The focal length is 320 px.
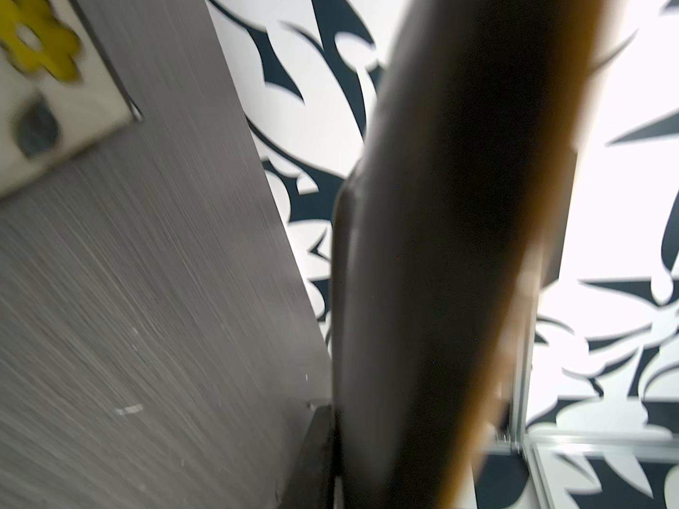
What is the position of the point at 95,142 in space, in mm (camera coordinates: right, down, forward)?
(-164, -71, 221)

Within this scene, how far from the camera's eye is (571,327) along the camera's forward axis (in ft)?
2.003

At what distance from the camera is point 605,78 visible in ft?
1.257

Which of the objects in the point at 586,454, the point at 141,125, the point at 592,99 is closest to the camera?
the point at 141,125

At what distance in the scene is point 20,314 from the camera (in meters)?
0.202

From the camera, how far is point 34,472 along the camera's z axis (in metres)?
0.204

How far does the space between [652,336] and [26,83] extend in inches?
35.53

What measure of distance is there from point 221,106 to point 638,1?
1.647 ft

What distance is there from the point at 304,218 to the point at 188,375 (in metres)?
0.321

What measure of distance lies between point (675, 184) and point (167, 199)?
0.661m

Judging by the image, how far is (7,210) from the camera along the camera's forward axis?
0.199 metres

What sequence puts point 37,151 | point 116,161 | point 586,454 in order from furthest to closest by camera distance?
point 586,454, point 116,161, point 37,151

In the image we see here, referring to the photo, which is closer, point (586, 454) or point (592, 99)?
point (592, 99)

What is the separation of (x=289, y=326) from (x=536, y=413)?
662 mm

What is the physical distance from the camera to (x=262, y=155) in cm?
52.7

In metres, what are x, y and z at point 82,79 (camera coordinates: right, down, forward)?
(-0.171, -0.109, 0.218)

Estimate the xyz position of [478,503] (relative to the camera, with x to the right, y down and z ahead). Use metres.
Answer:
(0.330, 0.551, 0.761)

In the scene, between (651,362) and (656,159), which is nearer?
(656,159)

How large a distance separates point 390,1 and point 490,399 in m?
0.458

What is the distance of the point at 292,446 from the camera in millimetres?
521

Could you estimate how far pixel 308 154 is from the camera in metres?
0.515

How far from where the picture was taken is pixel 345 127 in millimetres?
484

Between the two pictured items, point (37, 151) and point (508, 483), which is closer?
point (37, 151)
